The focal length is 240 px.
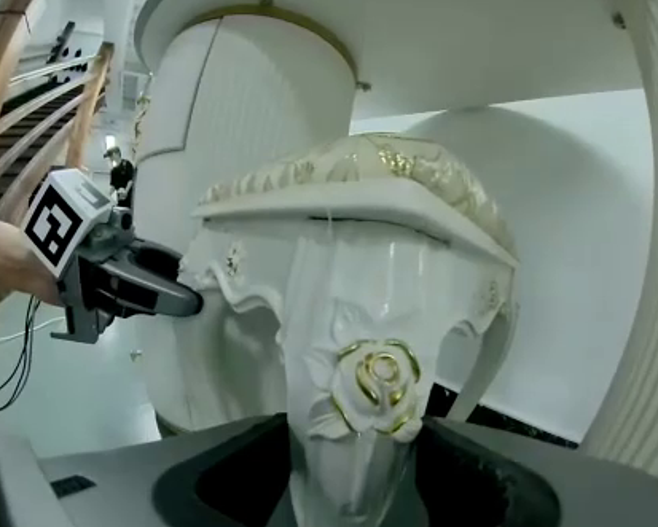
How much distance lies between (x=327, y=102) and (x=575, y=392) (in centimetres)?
68.3

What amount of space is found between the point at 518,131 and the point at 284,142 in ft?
1.518

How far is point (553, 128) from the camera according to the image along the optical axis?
0.332m

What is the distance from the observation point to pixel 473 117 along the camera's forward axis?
45.4 centimetres

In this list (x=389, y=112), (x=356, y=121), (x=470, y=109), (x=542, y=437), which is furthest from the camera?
(x=356, y=121)

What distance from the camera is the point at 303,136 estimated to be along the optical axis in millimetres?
345

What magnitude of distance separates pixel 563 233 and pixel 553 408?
34.5 centimetres

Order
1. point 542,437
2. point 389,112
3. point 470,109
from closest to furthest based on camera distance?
point 542,437
point 470,109
point 389,112

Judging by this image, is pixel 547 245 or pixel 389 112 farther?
pixel 389 112

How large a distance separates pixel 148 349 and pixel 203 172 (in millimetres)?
269

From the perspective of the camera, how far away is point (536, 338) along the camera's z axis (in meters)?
0.344

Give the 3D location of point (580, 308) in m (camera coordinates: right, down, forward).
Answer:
(0.446, 0.065, 0.288)

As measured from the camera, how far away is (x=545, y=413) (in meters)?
0.302

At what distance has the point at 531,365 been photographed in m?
0.343

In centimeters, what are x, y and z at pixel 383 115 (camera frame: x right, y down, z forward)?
(13.2, -39.4, 58.5)

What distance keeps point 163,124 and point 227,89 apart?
10.1 cm

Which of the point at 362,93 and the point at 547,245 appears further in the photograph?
the point at 362,93

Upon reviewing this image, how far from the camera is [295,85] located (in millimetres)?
321

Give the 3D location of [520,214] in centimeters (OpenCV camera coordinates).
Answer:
(36.9, -10.9, 38.7)

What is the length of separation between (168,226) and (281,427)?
314 mm

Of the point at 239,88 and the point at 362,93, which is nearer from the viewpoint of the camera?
the point at 239,88

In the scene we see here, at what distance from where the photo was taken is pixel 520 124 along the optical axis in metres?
0.382

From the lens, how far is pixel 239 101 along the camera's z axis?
29.6 centimetres
